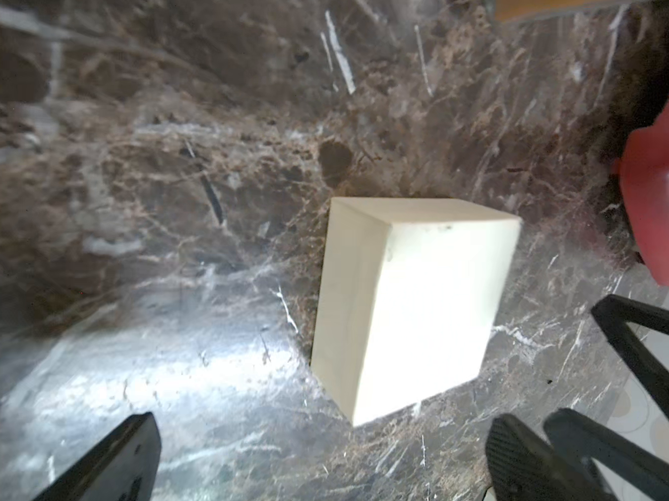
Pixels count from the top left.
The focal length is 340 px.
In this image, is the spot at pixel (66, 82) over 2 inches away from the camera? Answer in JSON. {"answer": true}
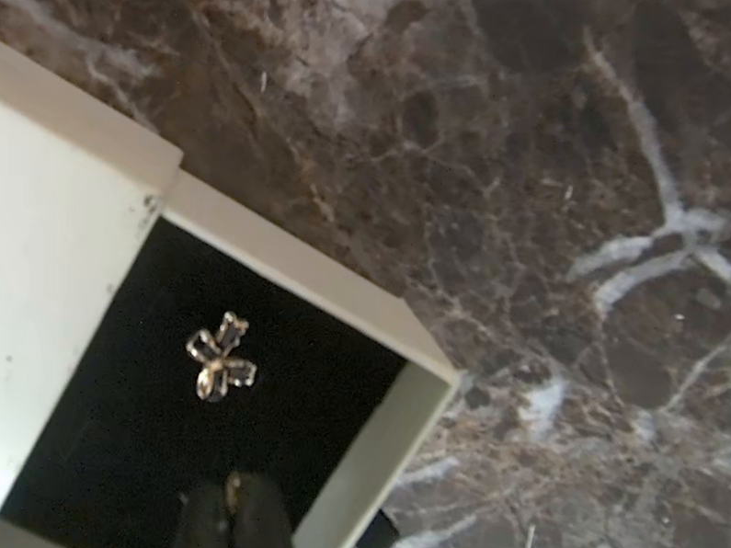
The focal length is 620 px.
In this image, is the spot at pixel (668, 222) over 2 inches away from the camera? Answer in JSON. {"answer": true}
